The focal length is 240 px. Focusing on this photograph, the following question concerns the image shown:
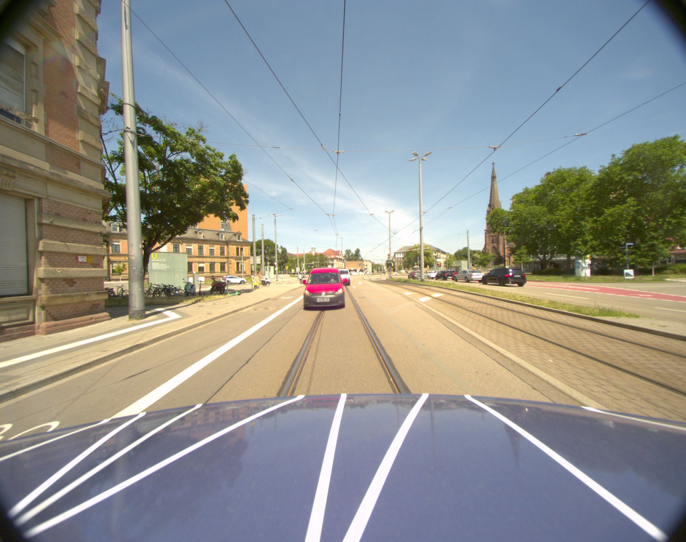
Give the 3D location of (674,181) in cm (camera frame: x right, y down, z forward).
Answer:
(4205, -1174, 3072)

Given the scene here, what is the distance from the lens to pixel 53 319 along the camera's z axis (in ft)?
20.2

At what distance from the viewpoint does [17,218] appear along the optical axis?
5.71 m

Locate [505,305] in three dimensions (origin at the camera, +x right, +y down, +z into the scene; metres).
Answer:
(7.06, 1.40, 10.58)

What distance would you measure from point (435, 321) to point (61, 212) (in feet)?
35.8

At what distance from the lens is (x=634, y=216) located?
33.3m

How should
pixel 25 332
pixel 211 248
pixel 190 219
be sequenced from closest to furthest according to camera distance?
pixel 25 332
pixel 190 219
pixel 211 248

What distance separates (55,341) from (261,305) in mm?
7753

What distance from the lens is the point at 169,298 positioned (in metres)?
16.4

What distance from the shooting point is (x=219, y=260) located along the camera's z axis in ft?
210

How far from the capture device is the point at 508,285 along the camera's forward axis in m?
22.9

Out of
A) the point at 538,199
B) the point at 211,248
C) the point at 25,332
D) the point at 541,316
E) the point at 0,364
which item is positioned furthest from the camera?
the point at 211,248

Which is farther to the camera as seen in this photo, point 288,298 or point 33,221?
point 288,298

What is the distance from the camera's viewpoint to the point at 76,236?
6.75 meters

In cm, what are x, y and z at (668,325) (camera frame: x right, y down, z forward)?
(902, 144, 671)

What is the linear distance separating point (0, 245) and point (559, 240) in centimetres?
5634

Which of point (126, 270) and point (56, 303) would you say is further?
point (126, 270)

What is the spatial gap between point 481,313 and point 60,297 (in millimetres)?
12704

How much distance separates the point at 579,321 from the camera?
699 cm

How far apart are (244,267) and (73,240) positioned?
5476 centimetres

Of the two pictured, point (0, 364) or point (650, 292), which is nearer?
point (0, 364)

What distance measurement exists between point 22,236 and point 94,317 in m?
2.62

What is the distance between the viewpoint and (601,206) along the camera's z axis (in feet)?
118
